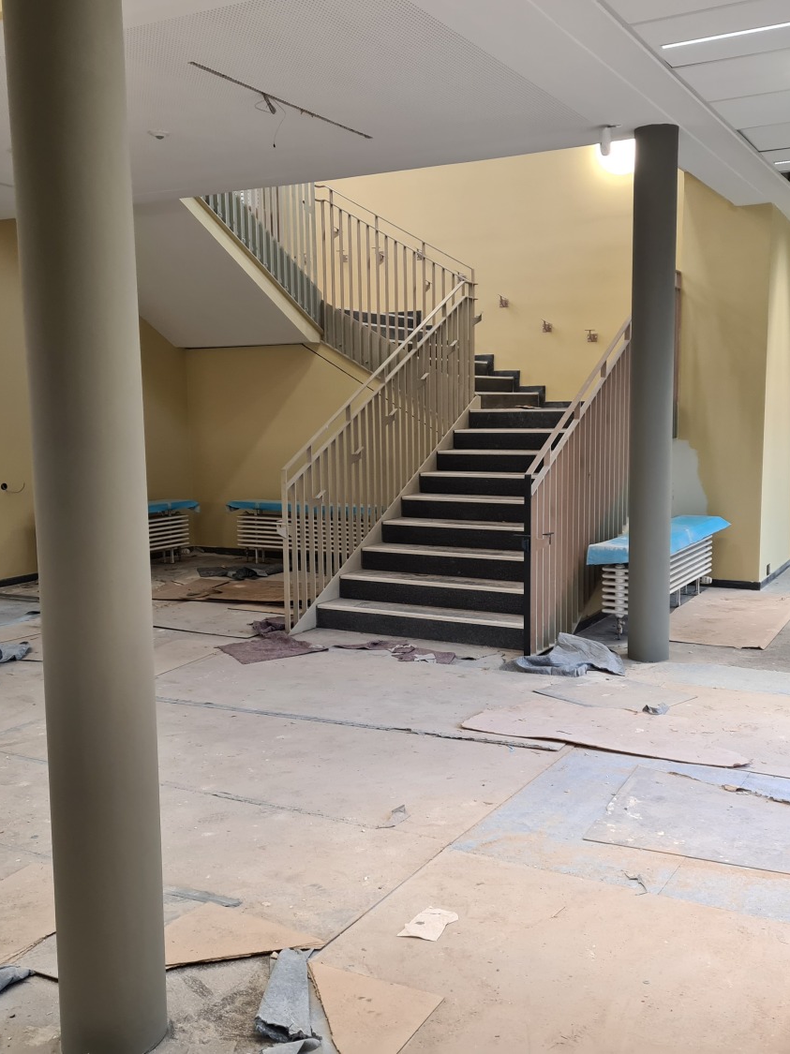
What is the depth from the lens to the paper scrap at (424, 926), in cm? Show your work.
Edge pixels: (398, 935), (458, 916)
Physical span parallel to the image plane ≈ 19.0 cm
Span in pixels = √((458 - 398)² + (935 - 916)²) = 63 px
Focal length ≈ 1050 px
Distance from the camera = focal length × physical span / span in pixels = 1050 × 19.0 / 63 = 316.7 cm
